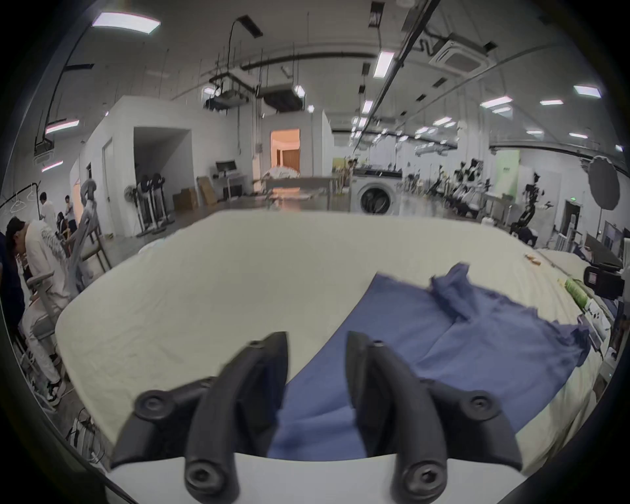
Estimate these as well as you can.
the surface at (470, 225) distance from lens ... 35.4 inches
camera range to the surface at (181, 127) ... 131.4 inches
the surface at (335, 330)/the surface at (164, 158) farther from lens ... the surface at (164, 158)
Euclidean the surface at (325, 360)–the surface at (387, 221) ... 31.9 inches
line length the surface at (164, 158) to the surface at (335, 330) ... 265.4 inches
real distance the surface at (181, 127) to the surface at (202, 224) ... 196.6 inches
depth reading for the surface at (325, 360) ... 9.3 inches
